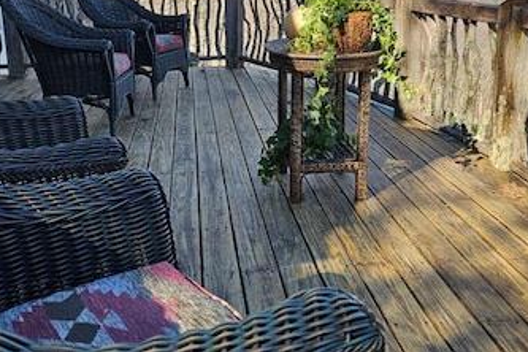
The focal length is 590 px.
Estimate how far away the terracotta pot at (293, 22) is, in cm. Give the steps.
Opposite edges: (293, 7), (293, 38)
Physical size: about 14.4 cm
Size in the image = 38 - 7 = 31 px
Distance = focal length * physical size / size in the image = 590 * 14.4 / 31 = 274.1 cm
